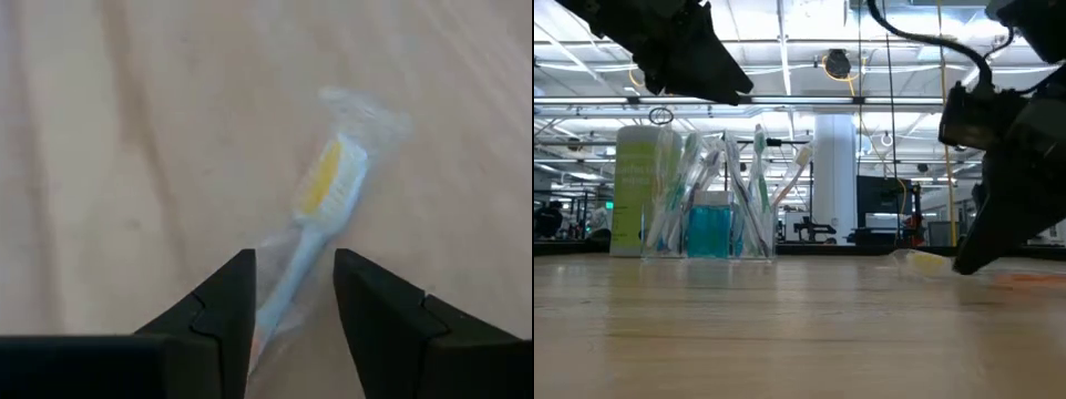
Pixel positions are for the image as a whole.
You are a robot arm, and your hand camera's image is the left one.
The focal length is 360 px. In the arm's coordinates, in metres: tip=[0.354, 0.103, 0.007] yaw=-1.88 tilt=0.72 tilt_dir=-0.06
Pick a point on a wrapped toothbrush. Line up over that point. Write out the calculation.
Wrapped toothbrush: at (320, 211)
Spot straight below the gripper: (299, 267)
Error right in the picture ≈ 0.008 m
Error up in the picture ≈ 0.019 m
Picture right, in the arm's axes = (cos(yaw), sin(yaw)) = (cos(-1.88), sin(-1.88)) = (-0.304, -0.953)
Picture up, in the arm's axes = (-sin(yaw), cos(yaw)) = (0.953, -0.304)
Move = error right * picture right + error up * picture up = 0.008 * (-0.304, -0.953) + 0.019 * (0.953, -0.304) = (0.016, -0.013) m
Target = tip + move = (0.354, 0.103) + (0.016, -0.013) = (0.370, 0.090) m
Distance to move = sqrt(0.016^2 + (-0.013)^2) = 0.021 m
Already lined up (within 0.02 m)? 0.021 >= 0.02, so no
